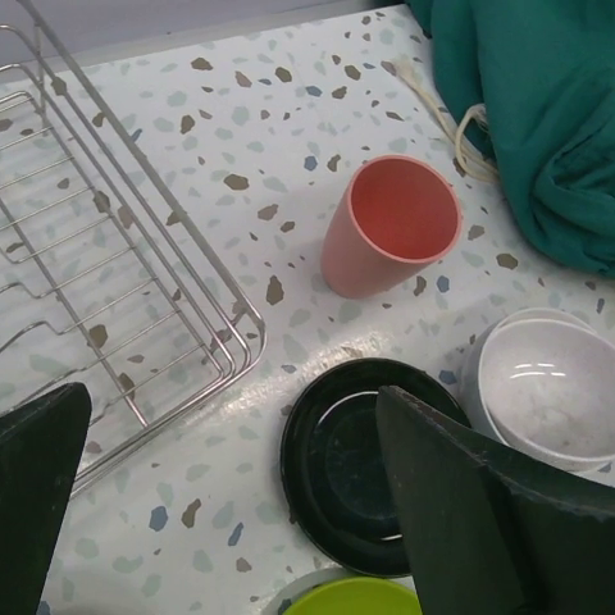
Q1. In the camera view, is neither 'the gripper is right of the salmon-pink cup' nor 'the salmon-pink cup is left of the gripper' false?
A1. no

Q2. Suppose a grasp at the current spot misses the salmon-pink cup. Seen from the camera, which side of the salmon-pink cup did the empty grasp land on, left or right?
A2. left

